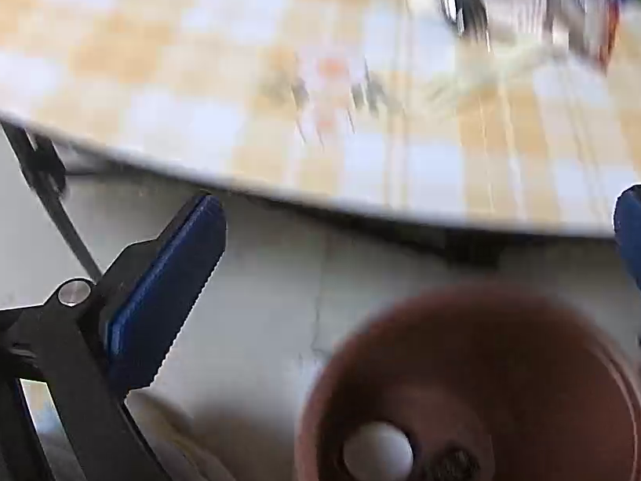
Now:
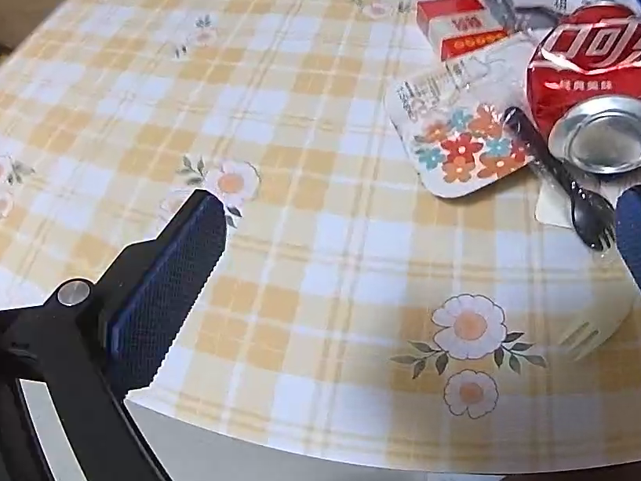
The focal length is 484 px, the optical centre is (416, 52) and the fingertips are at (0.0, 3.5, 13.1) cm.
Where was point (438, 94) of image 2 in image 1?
out of view
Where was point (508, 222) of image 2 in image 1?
[381, 8]
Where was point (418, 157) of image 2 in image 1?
out of view
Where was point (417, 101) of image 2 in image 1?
out of view
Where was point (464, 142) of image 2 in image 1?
out of view
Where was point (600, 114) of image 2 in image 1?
out of view
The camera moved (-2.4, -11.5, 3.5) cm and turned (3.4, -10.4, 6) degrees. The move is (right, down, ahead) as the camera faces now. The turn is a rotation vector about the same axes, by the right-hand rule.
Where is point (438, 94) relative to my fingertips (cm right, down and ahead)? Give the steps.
In image 1: out of view, so can't triangulate
Estimated depth ≈ 33.3 cm
Right of the camera = (x - centre x) * depth / focal length = (438 - 416) * 33.3 / 484 = 1.5 cm
Down from the camera = (y - centre y) * depth / focal length = (94 - 52) * 33.3 / 484 = 2.9 cm
Offset = (right, down, depth) - fingertips = (1.5, 2.9, 33.3) - (0.0, 3.5, 13.1) = (1.5, -0.6, 20.2) cm
Is that point where the fingertips would close? no
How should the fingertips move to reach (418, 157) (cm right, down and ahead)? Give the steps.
In image 1: out of view, so can't triangulate
Estimated depth ≈ 29.9 cm
Right of the camera = (x - centre x) * depth / focal length = (418 - 416) * 29.9 / 484 = 0.1 cm
Down from the camera = (y - centre y) * depth / focal length = (157 - 52) * 29.9 / 484 = 6.5 cm
Offset = (right, down, depth) - fingertips = (0.1, 6.5, 29.9) - (0.0, 3.5, 13.1) = (0.1, 3.0, 16.8) cm
Is that point where the fingertips would close? no
